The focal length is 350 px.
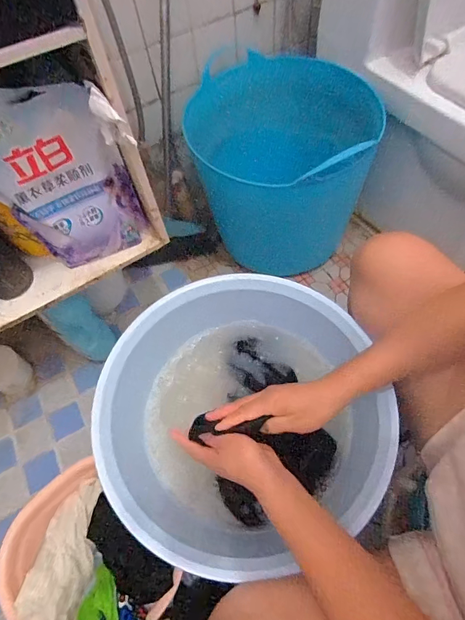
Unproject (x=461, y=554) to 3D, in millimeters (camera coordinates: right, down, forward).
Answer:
(231, 247, 354)

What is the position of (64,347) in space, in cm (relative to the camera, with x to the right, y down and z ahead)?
(-40.5, 9.0, 84.4)

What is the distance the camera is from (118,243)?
541mm

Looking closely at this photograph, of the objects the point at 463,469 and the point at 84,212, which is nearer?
the point at 463,469

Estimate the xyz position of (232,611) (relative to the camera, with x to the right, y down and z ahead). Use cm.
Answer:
(0.0, 27.4, 31.8)

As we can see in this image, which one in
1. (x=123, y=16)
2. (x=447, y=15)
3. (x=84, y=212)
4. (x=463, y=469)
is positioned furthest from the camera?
(x=447, y=15)

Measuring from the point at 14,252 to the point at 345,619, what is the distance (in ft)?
1.985

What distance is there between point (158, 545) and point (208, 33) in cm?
99.0

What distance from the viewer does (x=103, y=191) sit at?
1.573 feet

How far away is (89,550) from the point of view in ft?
1.934

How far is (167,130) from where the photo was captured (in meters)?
0.881

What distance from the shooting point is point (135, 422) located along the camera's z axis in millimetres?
634

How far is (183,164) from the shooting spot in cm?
95.6

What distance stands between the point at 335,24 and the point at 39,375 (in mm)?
1286

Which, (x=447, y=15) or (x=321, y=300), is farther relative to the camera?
(x=447, y=15)

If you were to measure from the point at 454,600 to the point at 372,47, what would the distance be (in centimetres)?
147.7

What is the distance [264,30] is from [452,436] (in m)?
0.944

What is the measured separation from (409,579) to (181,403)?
14.27 inches

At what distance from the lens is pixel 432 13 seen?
3.642 feet

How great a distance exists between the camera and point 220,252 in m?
0.991

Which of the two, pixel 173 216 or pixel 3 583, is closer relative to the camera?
pixel 3 583

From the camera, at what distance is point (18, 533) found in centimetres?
58.6

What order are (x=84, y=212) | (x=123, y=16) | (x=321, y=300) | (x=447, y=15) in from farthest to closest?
(x=447, y=15), (x=123, y=16), (x=321, y=300), (x=84, y=212)
